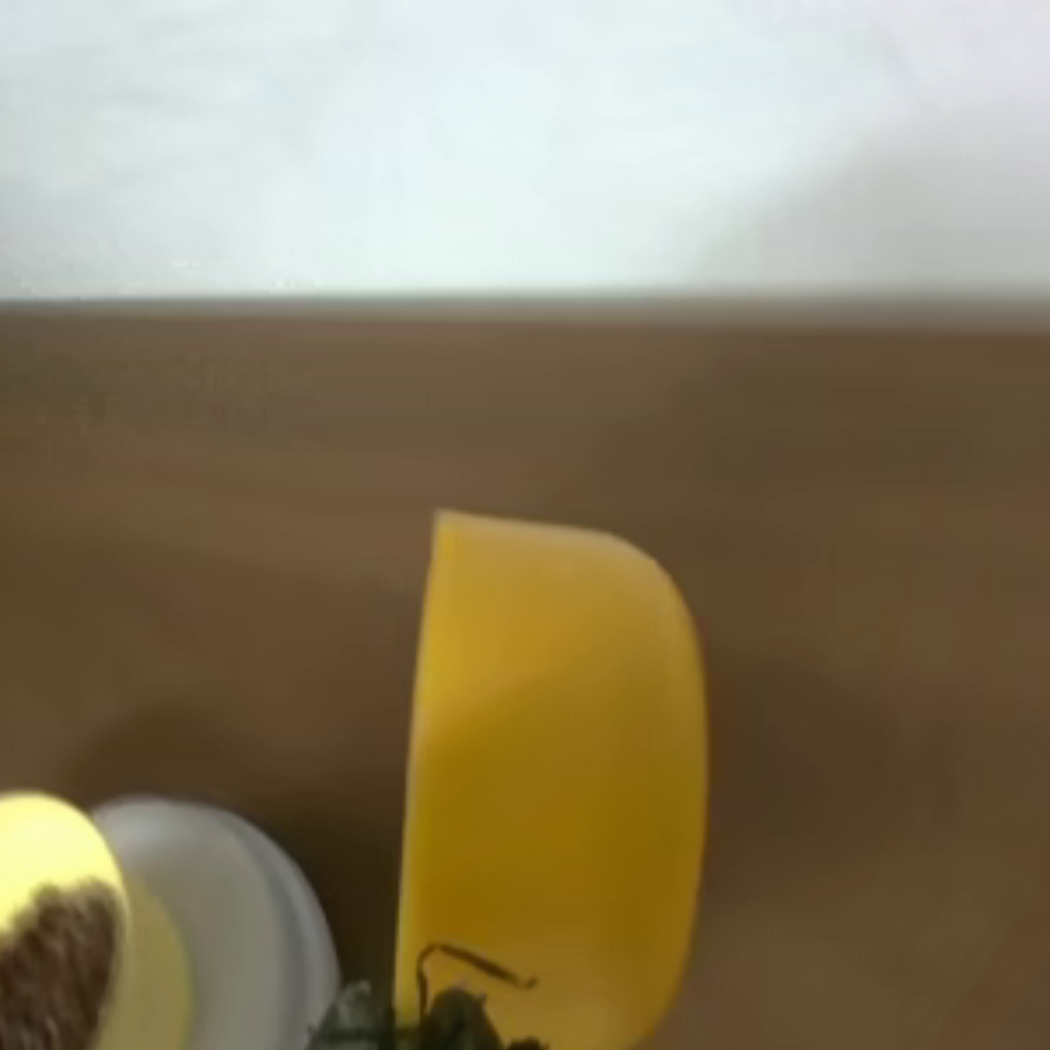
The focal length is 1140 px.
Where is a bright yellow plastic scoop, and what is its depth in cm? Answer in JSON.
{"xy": [551, 869], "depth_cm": 10.5}
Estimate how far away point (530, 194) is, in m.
0.436
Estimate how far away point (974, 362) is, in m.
0.378
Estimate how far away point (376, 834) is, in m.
0.384
